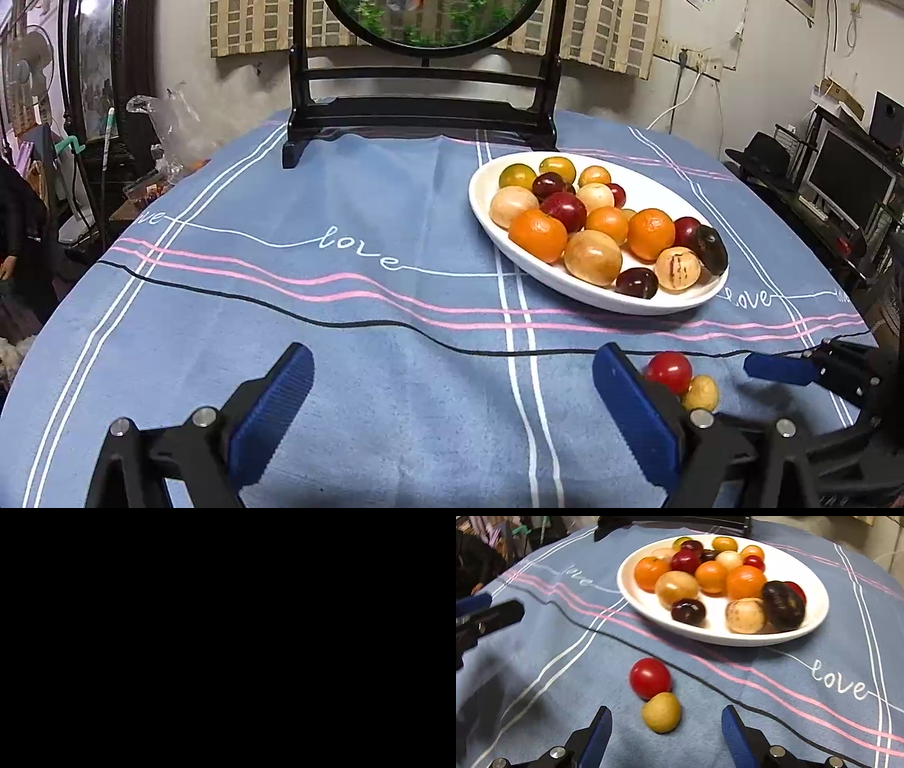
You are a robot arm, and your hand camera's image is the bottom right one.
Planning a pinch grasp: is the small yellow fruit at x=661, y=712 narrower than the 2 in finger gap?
yes
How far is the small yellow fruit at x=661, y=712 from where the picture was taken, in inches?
5.2
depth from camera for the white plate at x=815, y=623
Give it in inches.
6.1
